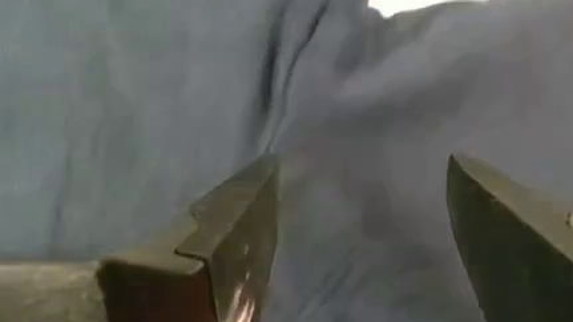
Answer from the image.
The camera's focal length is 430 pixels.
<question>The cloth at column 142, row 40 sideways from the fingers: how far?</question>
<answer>Left by 7.3 cm.</answer>
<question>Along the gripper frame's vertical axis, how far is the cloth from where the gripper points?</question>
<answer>Up by 2.3 cm.</answer>
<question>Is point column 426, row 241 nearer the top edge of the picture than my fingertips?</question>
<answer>No.</answer>
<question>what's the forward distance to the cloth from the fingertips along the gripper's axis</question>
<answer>5.3 cm.</answer>
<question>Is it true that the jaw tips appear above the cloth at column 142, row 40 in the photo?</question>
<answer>No.</answer>
